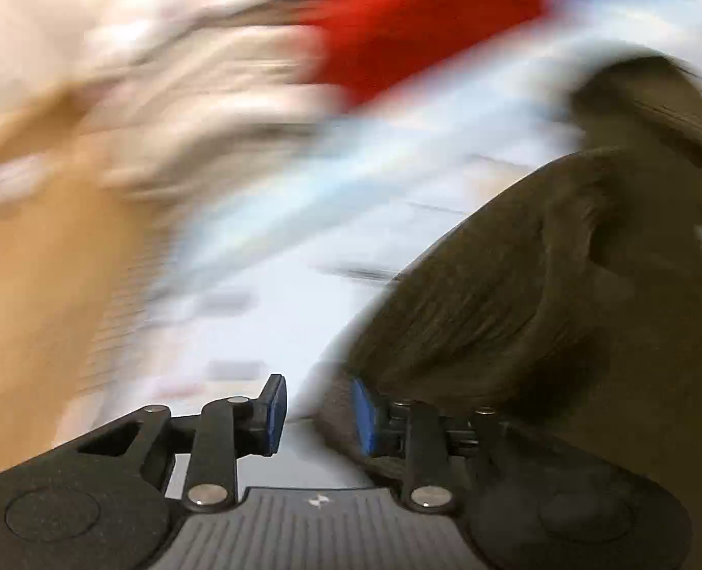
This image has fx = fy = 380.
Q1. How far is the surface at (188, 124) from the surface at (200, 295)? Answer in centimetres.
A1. 41.6 cm.

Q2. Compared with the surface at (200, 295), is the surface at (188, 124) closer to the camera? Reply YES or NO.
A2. NO.

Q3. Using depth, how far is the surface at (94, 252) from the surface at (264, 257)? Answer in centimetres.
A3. 51.5 cm.

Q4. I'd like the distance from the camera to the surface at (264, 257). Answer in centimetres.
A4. 61.1 cm.

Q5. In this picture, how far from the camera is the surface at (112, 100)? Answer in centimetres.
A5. 79.0 cm.

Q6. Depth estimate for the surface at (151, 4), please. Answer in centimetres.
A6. 64.8 cm.

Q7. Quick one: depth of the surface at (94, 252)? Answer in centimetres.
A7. 77.7 cm.

